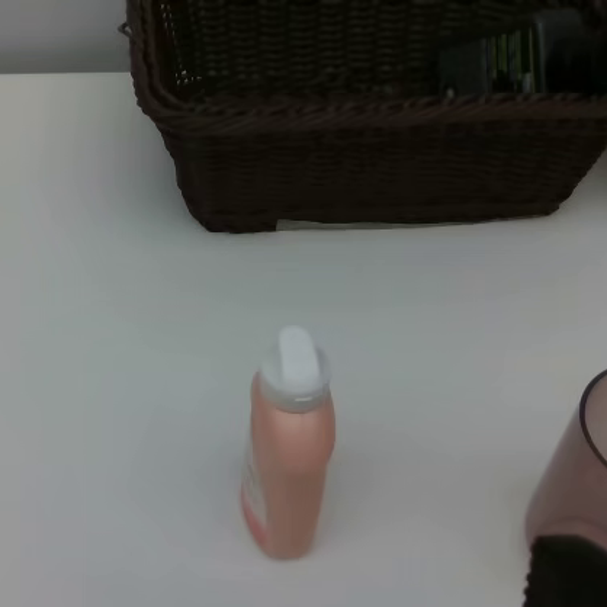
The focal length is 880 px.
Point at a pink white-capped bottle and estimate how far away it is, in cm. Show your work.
Pixel: (288, 466)
Edge pixels: (249, 439), (332, 448)
Span in the image = √((332 - 249)² + (448 - 439)²) = 83 px
Actual span ≈ 3.5 cm
Depth = focal length × actual span / span in the image = 880 × 3.5 / 83 = 37.1 cm
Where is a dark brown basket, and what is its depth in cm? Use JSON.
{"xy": [365, 159], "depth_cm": 48.4}
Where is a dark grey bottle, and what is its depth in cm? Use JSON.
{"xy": [526, 51], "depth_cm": 49.3}
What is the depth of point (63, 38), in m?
0.65
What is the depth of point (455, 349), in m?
0.49
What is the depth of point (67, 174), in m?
0.57
